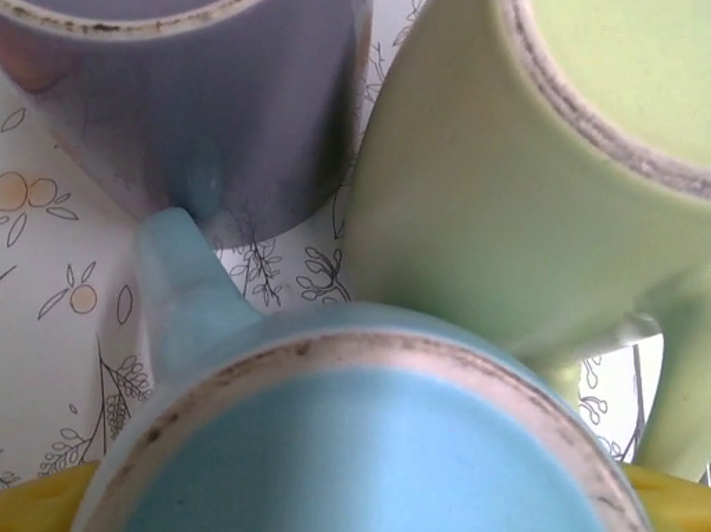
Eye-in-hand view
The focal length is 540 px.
more distant of the purple mug at x=174, y=82 / the light blue mug at x=354, y=510: the purple mug
distance between the light blue mug at x=354, y=510 and the purple mug at x=174, y=82: 7.1cm
the green mug at x=534, y=165 distance from viewpoint: 7.0cm
point x=31, y=134 depth from viewpoint: 16.6cm
point x=374, y=138 depth from viewpoint: 11.0cm
the green mug at x=534, y=165 ↔ point x=217, y=492 distance: 5.4cm
point x=125, y=181 depth estimate: 12.2cm
